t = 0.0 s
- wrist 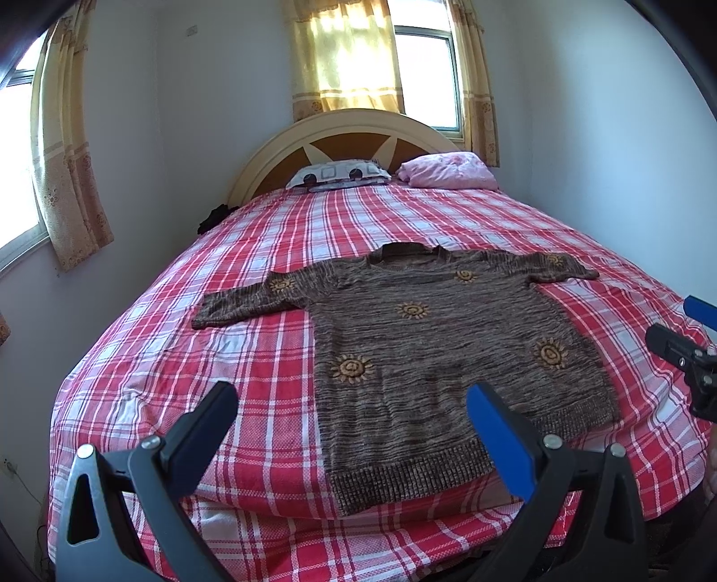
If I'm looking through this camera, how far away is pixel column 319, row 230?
about 0.89 meters
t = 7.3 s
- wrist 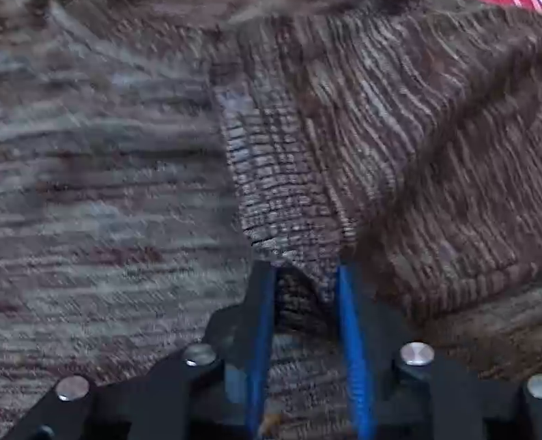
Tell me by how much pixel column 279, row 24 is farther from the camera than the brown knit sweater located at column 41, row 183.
about 0.04 meters
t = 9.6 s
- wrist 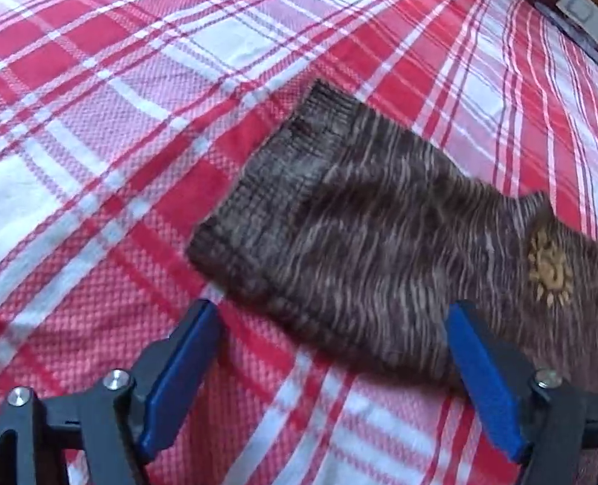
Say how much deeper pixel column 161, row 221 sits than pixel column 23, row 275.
about 0.03 meters
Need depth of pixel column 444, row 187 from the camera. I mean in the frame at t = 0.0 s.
about 1.39 meters
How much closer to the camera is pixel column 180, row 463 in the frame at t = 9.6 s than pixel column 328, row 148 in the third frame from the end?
1.62 meters
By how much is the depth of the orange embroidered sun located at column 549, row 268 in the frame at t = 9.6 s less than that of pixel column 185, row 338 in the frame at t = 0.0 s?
0.25 meters
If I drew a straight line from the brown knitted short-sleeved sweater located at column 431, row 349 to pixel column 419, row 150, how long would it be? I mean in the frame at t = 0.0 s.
about 1.85 meters
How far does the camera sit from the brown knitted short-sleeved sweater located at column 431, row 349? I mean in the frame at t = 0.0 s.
about 0.36 meters
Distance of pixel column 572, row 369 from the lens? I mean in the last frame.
about 0.15 meters
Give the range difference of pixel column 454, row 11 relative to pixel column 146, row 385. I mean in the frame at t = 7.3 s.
about 0.12 meters
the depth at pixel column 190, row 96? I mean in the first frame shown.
about 1.40 meters
